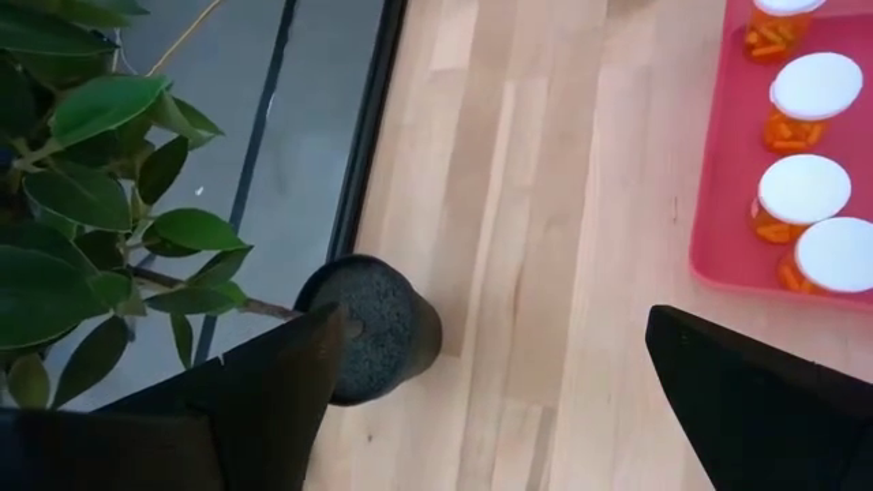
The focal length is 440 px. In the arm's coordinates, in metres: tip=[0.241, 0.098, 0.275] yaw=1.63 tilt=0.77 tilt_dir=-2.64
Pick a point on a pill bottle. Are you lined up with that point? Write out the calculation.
Pill bottle: pixel (825, 268)
Spot straight below the gripper: (588, 377)
Error right in the picture: about 0.149 m
Error up in the picture: about 0.056 m
Picture right, in the arm's axes = (cos(yaw), sin(yaw)) = (cos(1.63), sin(1.63)) = (-0.059, 0.998)
Picture up, in the arm's axes = (-sin(yaw), cos(yaw)) = (-0.998, -0.059)
Move = error right * picture right + error up * picture up = 0.149 * (-0.059, 0.998) + 0.056 * (-0.998, -0.059) = (-0.065, 0.145) m
New position = tip + move = (0.241, 0.098) + (-0.065, 0.145) = (0.176, 0.243) m
Distance to move = sqrt((-0.065)^2 + 0.145^2) = 0.159 m
Lined up (within 0.02 m)? 0.159 >= 0.02, so no
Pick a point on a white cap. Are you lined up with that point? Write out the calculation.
White cap: pixel (816, 86)
Spot straight below the gripper: (588, 377)
Error right in the picture: about 0.169 m
Error up in the picture: about 0.176 m
Picture right, in the arm's axes = (cos(yaw), sin(yaw)) = (cos(1.63), sin(1.63)) = (-0.059, 0.998)
Picture up, in the arm's axes = (-sin(yaw), cos(yaw)) = (-0.998, -0.059)
Move = error right * picture right + error up * picture up = 0.169 * (-0.059, 0.998) + 0.176 * (-0.998, -0.059) = (-0.186, 0.158) m
New position = tip + move = (0.241, 0.098) + (-0.186, 0.158) = (0.055, 0.256) m
Distance to move = sqrt((-0.186)^2 + 0.158^2) = 0.244 m
Lined up (within 0.02 m)? 0.244 >= 0.02, so no
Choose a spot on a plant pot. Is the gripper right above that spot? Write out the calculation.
Plant pot: pixel (392, 343)
Spot straight below the gripper: (588, 377)
Error right in the picture: about -0.139 m
Error up in the picture: about 0.025 m
Picture right, in the arm's axes = (cos(yaw), sin(yaw)) = (cos(1.63), sin(1.63)) = (-0.059, 0.998)
Picture up, in the arm's axes = (-sin(yaw), cos(yaw)) = (-0.998, -0.059)
Move = error right * picture right + error up * picture up = -0.139 * (-0.059, 0.998) + 0.025 * (-0.998, -0.059) = (-0.017, -0.140) m
New position = tip + move = (0.241, 0.098) + (-0.017, -0.140) = (0.224, -0.042) m
Distance to move = sqrt((-0.017)^2 + (-0.140)^2) = 0.141 m
Lined up (within 0.02 m)? 0.141 >= 0.02, so no
